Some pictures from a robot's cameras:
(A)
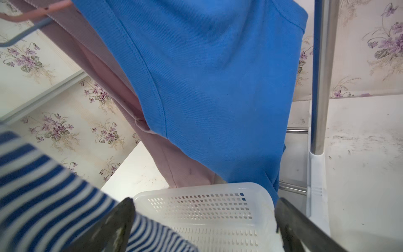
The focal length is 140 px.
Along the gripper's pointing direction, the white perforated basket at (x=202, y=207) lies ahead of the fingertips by 15 cm.
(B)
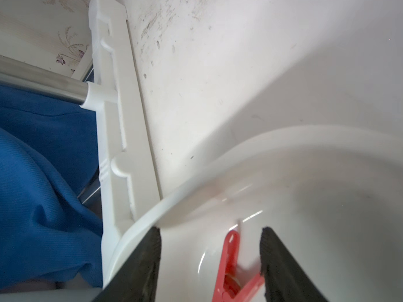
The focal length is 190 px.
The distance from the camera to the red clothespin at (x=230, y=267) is 12 cm.
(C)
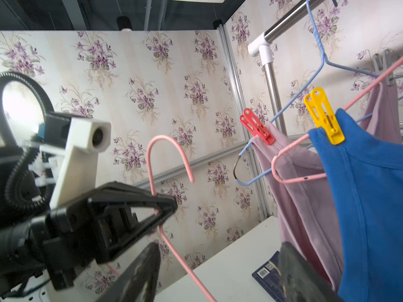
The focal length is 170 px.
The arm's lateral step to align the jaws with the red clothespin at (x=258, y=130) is 5 cm to the right.
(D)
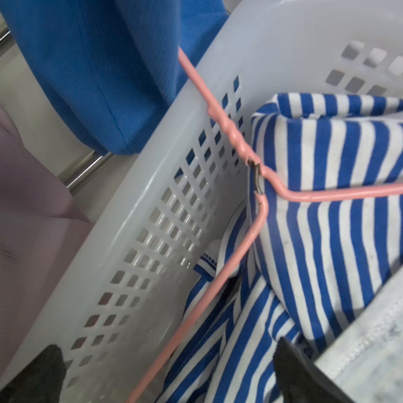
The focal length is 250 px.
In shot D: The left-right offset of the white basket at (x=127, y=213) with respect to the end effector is 2 cm to the left.
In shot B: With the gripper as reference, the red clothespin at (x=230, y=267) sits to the right.
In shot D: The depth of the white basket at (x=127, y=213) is 11 cm.
